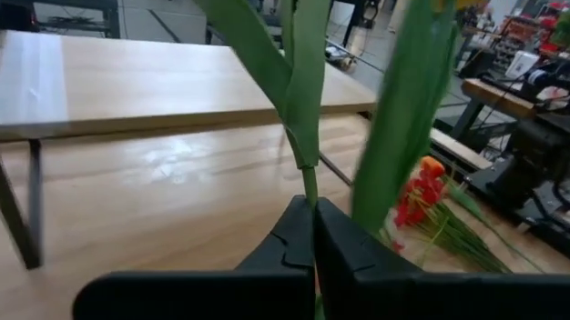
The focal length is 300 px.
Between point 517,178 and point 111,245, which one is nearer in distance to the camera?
point 111,245

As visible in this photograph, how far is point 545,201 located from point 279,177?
1.494ft

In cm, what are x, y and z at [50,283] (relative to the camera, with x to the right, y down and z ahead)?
(-20.1, 10.6, 25.2)

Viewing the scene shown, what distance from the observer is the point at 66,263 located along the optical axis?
0.882ft

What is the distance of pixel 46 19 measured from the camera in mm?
2389

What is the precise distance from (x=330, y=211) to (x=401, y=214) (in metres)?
0.375

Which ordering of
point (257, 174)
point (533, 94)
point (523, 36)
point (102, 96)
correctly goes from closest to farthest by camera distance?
1. point (102, 96)
2. point (257, 174)
3. point (533, 94)
4. point (523, 36)

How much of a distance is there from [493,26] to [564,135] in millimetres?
5413

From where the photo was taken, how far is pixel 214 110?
0.872ft

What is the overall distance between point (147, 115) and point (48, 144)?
261 millimetres

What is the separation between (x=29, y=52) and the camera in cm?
27.9

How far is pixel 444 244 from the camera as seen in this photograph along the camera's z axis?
404mm

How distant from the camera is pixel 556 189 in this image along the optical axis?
46.2 cm

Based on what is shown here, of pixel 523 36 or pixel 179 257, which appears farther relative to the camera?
pixel 523 36

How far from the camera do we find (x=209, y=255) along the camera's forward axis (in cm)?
30.9

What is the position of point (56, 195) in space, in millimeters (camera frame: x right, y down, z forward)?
(-255, 40, 328)

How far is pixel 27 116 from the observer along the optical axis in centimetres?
19.9
